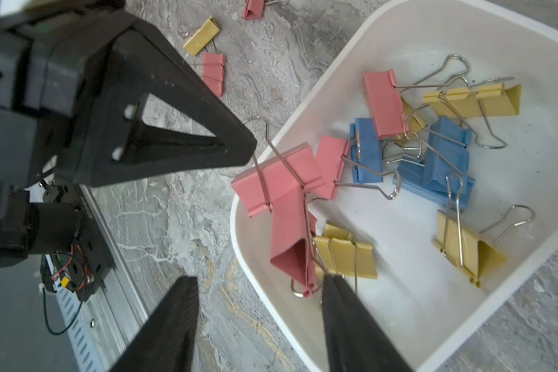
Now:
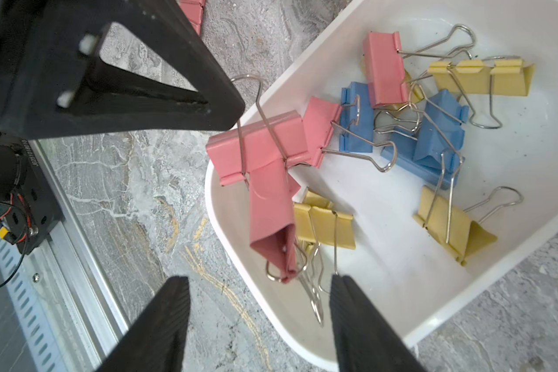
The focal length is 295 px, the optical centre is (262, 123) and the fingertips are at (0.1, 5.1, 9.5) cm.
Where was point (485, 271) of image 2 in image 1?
[494, 290]
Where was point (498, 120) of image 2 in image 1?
[502, 140]
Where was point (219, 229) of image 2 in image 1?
[241, 257]
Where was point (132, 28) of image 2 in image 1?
[159, 96]
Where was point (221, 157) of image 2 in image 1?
[245, 191]
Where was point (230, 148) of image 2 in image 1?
[251, 182]
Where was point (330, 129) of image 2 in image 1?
[341, 163]
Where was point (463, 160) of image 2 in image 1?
[471, 182]
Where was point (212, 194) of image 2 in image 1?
[237, 224]
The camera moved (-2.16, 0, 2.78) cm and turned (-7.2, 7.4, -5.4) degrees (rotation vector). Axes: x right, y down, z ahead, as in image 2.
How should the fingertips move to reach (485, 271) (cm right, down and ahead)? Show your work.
In image 1: (494, 290)
Lens distortion: small
Corrected for the turn = (494, 290) rotated by (7.2, -7.4, 5.4) degrees = (414, 249)
Parallax in x = 414 - 485 = -71 px
Pixels from centre = 414 - 262 = 152 px
Depth = (focal length * move right - pixels from centre * move ahead) / parallax = (295 * (-2.16) - 152 * 2.78) / (-71) = (-637.2 - 422.56) / (-71) = -1059.76 / (-71) = 14.9 cm
Right of the camera: about 11.4 cm
Down from the camera: about 7.0 cm
Offset = (right, down, depth) - fingertips = (11.4, 7.0, 14.9) - (0.1, 5.1, 9.5) = (11.3, 1.9, 5.4) cm
Is that point where the fingertips would close? no
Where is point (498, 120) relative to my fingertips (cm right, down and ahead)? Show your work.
In image 1: (502, 140)
Lens distortion: small
Corrected for the turn = (502, 140) rotated by (7.2, -7.4, 5.4) degrees = (443, 122)
Parallax in x = 443 - 498 = -55 px
Pixels from centre = 443 - 262 = 181 px
Depth = (focal length * move right - pixels from centre * move ahead) / parallax = (295 * (-2.16) - 181 * 2.78) / (-55) = (-637.2 - 503.18) / (-55) = -1140.38 / (-55) = 20.7 cm
Right of the camera = (x - centre x) * depth / focal length = (498 - 262) * 20.7 / 295 = 16.6 cm
Down from the camera = (y - centre y) * depth / focal length = (120 - 123) * 20.7 / 295 = -0.2 cm
Offset = (right, down, depth) - fingertips = (16.6, -0.2, 20.7) - (0.1, 5.1, 9.5) = (16.5, -5.3, 11.2) cm
Is that point where the fingertips would close? no
